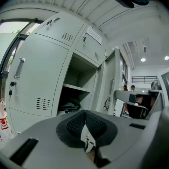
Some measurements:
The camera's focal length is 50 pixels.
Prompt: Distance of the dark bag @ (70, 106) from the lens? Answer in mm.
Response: About 370 millimeters.

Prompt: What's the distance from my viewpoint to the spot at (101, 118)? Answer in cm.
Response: About 6.6 centimeters.

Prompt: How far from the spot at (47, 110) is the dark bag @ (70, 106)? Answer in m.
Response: About 0.179 meters.

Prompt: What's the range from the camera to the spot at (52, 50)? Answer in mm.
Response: About 225 millimeters.

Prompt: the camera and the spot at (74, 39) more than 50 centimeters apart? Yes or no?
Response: No.

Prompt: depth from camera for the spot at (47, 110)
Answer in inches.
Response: About 8.6 inches.

